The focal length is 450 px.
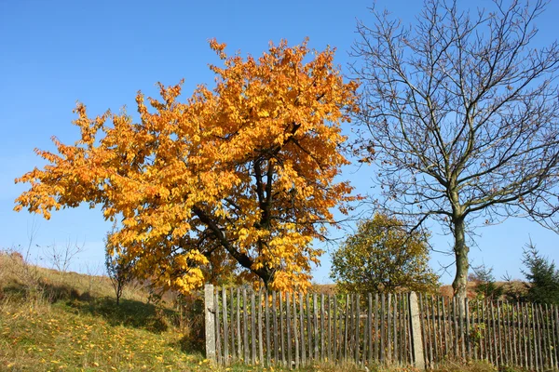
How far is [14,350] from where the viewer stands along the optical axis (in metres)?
9.35

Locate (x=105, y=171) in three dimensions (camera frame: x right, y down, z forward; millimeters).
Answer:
(-4829, -401, 12523)

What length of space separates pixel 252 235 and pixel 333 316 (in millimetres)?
3586

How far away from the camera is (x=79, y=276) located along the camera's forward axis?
76.2 feet

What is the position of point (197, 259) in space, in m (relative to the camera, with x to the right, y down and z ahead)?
(-2.37, 2.12, 13.09)

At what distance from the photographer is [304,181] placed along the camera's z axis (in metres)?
14.1

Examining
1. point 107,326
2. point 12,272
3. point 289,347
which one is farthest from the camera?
point 12,272

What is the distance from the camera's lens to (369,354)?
1080 cm

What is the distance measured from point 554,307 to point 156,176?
11202 millimetres

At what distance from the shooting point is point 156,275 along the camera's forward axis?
46.9 ft

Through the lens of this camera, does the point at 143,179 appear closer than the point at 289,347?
No

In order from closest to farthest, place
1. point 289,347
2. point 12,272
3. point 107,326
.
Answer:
point 289,347
point 107,326
point 12,272

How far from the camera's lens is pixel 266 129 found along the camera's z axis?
42.7 feet

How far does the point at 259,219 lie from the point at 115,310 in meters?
6.40

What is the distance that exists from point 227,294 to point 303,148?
5.51 metres

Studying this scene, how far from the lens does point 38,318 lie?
1216 cm

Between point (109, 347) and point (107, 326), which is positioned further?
point (107, 326)

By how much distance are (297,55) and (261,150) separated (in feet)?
11.6

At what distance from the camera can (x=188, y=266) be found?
14.5 m

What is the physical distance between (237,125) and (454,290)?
7.94 metres

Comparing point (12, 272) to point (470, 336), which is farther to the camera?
point (12, 272)

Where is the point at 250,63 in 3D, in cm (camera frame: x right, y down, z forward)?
(-99, -414, 1523)

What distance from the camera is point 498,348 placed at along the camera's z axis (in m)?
11.3
